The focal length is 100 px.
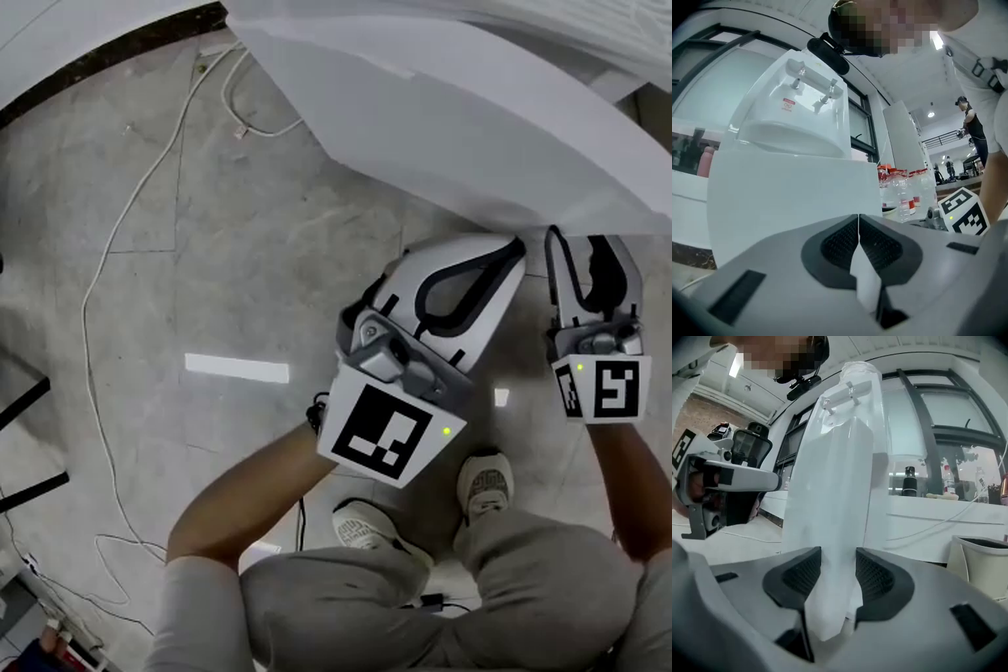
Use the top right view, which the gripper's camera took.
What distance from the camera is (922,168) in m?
1.014

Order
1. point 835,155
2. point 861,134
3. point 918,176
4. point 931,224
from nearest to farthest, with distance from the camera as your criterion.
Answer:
point 931,224 < point 835,155 < point 918,176 < point 861,134

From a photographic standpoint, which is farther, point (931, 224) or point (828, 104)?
point (828, 104)

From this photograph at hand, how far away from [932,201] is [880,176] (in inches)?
26.06

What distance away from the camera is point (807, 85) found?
28.1 centimetres

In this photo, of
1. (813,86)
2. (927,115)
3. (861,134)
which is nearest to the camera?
(813,86)

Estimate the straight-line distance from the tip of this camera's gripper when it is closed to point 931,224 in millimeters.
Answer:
145

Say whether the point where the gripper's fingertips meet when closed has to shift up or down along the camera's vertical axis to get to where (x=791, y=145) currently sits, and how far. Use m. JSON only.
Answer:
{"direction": "up", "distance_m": 0.092}

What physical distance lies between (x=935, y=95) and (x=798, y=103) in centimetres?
388.5

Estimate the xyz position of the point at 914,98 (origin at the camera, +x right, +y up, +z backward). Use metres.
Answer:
(2.131, 2.122, -2.043)

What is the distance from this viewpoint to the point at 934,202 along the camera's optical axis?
625 mm

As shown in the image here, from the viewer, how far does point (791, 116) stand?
229 mm

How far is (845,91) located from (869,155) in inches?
53.16

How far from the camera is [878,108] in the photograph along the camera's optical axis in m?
1.704

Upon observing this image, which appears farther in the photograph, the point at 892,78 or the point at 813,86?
the point at 892,78

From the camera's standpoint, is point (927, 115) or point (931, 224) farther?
point (927, 115)

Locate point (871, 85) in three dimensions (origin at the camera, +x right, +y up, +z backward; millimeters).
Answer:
(656, 1911, -1773)

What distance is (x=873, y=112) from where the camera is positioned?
1780 millimetres

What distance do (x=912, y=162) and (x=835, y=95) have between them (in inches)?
51.01

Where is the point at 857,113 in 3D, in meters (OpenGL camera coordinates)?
(0.297, 1.017, -1.663)

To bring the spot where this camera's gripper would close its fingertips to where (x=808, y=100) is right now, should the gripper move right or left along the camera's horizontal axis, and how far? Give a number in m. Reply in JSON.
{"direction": "left", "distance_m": 0.132}

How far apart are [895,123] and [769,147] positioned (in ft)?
5.759

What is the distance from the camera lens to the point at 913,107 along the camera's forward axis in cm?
230.3

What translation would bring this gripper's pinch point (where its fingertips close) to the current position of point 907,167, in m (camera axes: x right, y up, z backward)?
(0.909, 0.055, -1.063)

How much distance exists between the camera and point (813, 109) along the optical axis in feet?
0.912

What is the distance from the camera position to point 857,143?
1361 millimetres

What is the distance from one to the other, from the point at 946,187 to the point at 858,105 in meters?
2.439
